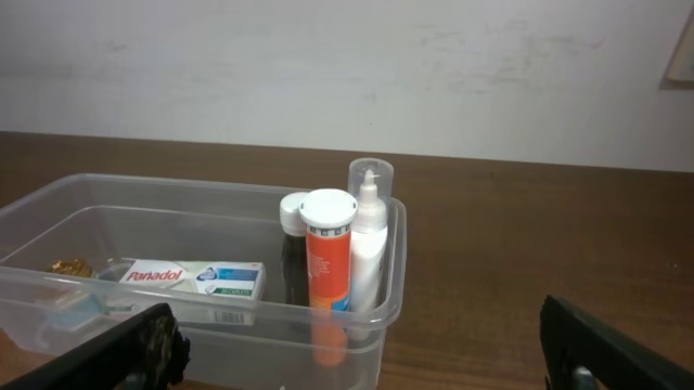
how far in front of the tool tip is the container seen at [114, 220], along the approach
(Unit: m) Return JSON.
=> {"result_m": 0.235}
Horizontal alignment with the dark bottle seen at [295, 272] requires moving which way, left or right? Return JSON.
=> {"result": "left"}
How much approach distance remains between the fingertips and the dark bottle seen at [295, 272], in m? Return JSON.
=> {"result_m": 0.138}
From the jaws, how far left or right is the container seen at [114, 220], in m? Return JSON. Positive means right.
=> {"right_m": -0.233}
